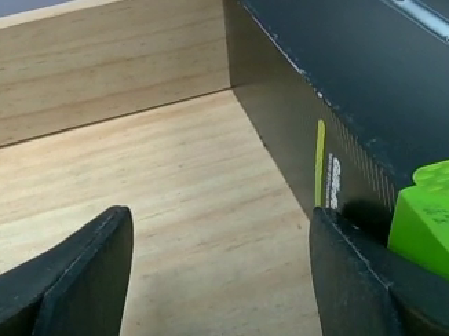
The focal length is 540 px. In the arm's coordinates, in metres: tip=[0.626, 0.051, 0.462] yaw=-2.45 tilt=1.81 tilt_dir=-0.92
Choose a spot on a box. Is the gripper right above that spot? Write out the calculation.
Box: at (434, 95)
Going straight down, the gripper lands at: (224, 276)
Offset right in the picture ≈ 0.060 m
Offset up in the picture ≈ 0.008 m
Picture right, in the arm's axes = (cos(yaw), sin(yaw)) = (cos(-2.45), sin(-2.45)) = (-0.770, -0.638)
Picture up, in the arm's axes = (-sin(yaw), cos(yaw)) = (0.638, -0.770)
Move = offset right × picture right + offset up × picture up = 0.060 × (-0.770, -0.638) + 0.008 × (0.638, -0.770) = (-0.041, -0.044) m
Goal = tip + move = (0.626, 0.051) + (-0.041, -0.044) = (0.585, 0.007) m
Length of the move = √((-0.041)² + (-0.044)²) = 0.060 m
Lined up (within 0.02 m)? 0.060 ≥ 0.02, so no
